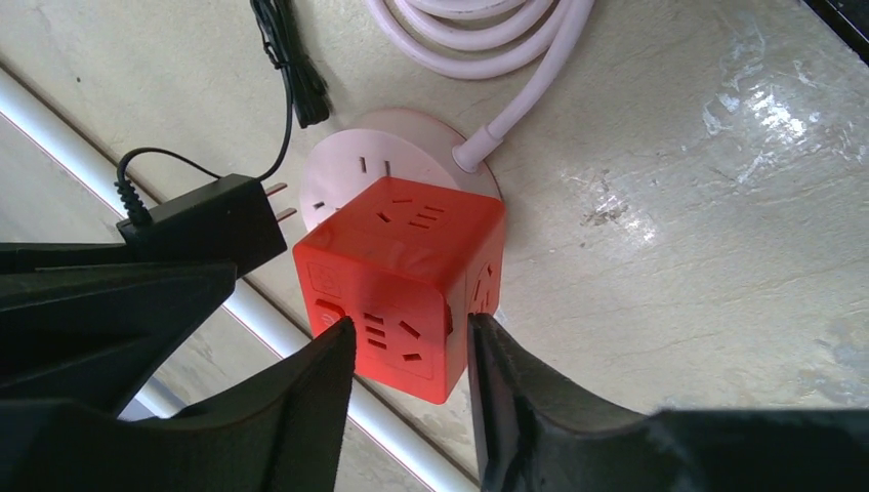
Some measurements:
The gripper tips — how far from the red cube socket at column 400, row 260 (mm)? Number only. 23
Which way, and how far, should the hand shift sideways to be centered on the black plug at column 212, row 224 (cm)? left 7.9
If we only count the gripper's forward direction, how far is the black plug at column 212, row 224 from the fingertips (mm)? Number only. 38
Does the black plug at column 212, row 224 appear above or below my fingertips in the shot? above
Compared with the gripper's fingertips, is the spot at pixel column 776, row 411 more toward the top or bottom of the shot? bottom
